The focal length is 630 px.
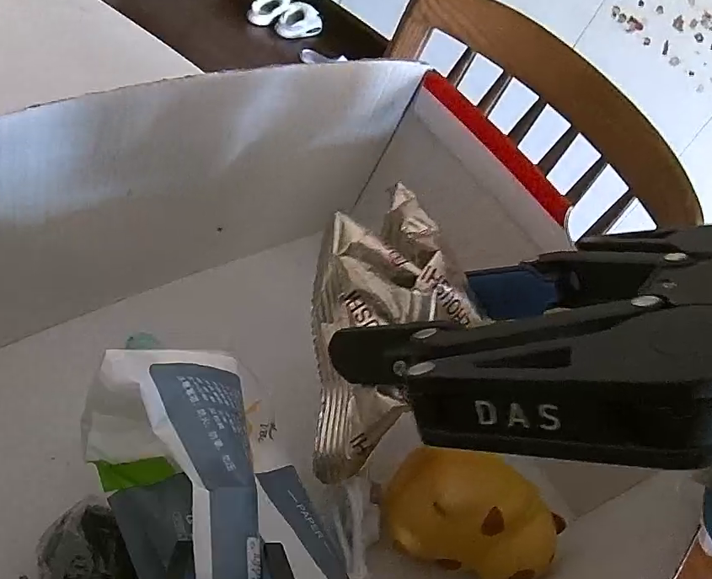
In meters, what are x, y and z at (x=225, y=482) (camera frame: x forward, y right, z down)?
(0.129, -0.028, 0.041)

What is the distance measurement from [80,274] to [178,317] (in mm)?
53

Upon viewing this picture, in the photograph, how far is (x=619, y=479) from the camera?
26.7 centimetres

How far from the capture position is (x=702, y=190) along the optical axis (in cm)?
154.8

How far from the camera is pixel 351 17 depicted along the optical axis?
2227 millimetres

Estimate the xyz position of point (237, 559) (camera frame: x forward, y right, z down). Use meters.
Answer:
(0.121, -0.024, 0.056)

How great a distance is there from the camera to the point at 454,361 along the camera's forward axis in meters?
0.15

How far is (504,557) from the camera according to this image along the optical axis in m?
0.22

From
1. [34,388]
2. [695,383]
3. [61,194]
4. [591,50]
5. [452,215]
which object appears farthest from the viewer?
[591,50]

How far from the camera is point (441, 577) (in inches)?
9.36

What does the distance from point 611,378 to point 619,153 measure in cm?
69.1

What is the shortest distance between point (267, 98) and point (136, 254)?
83 mm

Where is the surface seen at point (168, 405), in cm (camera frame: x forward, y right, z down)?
(13.5, -4.2, 2.6)

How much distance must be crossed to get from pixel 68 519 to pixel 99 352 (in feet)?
0.28

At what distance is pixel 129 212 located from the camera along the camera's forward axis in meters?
0.22

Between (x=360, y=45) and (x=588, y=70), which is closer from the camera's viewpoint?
(x=588, y=70)

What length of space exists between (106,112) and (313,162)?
4.65 inches

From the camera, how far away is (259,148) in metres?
0.25

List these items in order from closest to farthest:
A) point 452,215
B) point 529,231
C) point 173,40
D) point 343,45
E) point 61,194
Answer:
point 61,194, point 529,231, point 452,215, point 173,40, point 343,45

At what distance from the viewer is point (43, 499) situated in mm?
193

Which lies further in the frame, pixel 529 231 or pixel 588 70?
pixel 588 70

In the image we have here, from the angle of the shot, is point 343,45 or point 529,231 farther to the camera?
point 343,45

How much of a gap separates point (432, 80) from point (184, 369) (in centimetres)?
19.9
